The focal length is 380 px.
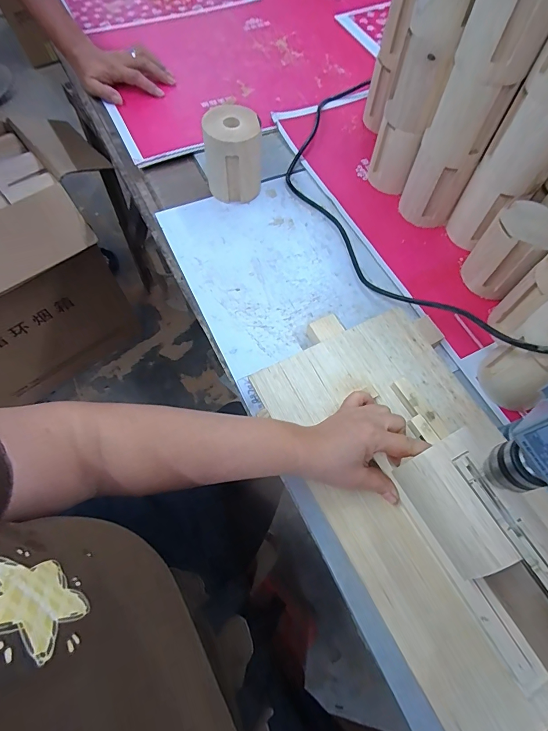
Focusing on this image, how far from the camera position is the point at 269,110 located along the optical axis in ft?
2.279

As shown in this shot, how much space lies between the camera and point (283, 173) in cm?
62.2

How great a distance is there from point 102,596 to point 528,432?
23.9 centimetres

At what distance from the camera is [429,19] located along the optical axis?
16.82 inches

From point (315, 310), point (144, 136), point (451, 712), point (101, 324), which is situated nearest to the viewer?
point (451, 712)

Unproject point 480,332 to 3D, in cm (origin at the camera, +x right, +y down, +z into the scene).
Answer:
(26.9, -4.3, 49.0)

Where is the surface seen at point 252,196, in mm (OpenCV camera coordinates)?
(-32, -260, 589)

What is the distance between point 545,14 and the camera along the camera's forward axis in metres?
0.356

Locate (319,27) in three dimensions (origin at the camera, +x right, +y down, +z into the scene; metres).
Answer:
(0.100, -0.731, 0.831)

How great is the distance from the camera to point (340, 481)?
13.62 inches

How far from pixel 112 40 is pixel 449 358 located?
0.947 metres

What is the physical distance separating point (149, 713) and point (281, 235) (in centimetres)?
52.8

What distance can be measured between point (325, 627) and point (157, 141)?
1.119 metres

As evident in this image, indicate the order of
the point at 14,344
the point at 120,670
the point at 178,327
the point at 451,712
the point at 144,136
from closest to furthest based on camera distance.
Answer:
the point at 120,670 → the point at 451,712 → the point at 144,136 → the point at 14,344 → the point at 178,327

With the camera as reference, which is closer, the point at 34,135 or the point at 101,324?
the point at 34,135

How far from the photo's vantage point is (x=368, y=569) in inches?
13.72

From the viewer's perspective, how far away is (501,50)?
14.98 inches

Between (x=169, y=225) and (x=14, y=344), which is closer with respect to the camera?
(x=169, y=225)

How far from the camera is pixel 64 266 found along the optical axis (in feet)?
2.789

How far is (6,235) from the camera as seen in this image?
0.736 metres

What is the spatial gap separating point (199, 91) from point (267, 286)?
17.66 inches

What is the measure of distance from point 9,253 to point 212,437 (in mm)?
670

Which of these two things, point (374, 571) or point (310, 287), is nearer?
point (374, 571)
